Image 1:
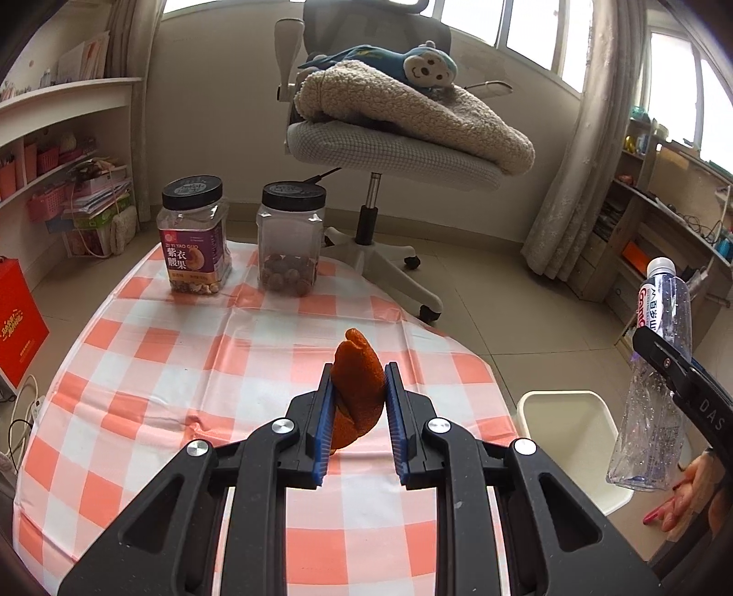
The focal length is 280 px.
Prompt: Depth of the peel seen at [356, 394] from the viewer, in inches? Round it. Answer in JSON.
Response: {"answer_in": 4}

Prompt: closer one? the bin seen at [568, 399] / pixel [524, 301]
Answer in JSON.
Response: {"answer": "bin seen at [568, 399]"}

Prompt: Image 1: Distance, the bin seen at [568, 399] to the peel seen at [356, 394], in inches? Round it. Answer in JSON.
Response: {"answer_in": 17}

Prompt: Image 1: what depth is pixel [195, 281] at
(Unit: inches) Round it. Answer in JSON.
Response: {"answer_in": 15}

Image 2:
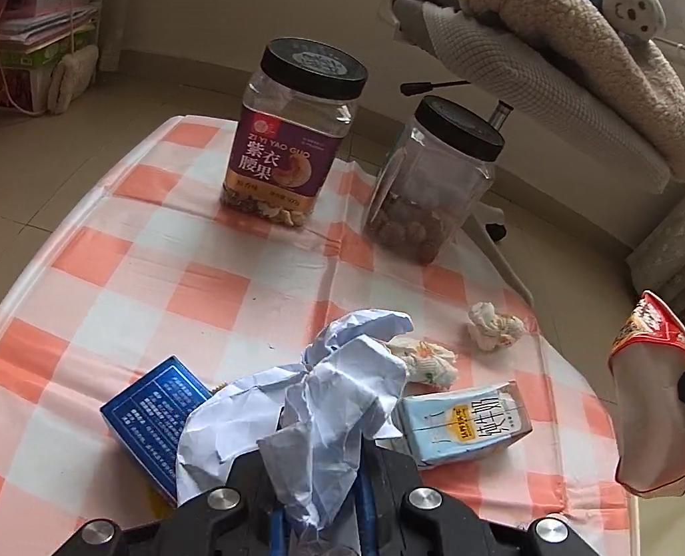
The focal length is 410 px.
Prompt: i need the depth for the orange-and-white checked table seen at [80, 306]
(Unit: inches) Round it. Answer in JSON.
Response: {"answer_in": 11}

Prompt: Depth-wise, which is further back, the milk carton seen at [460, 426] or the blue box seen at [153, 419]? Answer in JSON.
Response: {"answer": "milk carton"}

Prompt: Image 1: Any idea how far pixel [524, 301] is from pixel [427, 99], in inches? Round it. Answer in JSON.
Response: {"answer_in": 38}

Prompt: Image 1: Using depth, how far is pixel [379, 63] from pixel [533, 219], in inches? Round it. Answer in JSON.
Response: {"answer_in": 51}

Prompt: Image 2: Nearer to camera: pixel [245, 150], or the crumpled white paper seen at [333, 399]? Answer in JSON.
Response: {"answer": "crumpled white paper seen at [333, 399]"}

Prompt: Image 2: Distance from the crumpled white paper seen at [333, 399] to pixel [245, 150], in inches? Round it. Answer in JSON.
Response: {"answer_in": 12}

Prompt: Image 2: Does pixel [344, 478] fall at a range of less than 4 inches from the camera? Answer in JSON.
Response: {"answer": true}

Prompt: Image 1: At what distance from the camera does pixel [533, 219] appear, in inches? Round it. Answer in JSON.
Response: {"answer_in": 52}

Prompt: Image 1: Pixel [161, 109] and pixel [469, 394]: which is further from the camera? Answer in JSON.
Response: {"answer": "pixel [161, 109]"}

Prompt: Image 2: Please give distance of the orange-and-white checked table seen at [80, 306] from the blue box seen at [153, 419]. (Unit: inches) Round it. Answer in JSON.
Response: {"answer_in": 5}

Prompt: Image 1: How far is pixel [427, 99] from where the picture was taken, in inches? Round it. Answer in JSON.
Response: {"answer_in": 16}

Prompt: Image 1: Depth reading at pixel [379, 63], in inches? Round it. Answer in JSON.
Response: {"answer_in": 17}

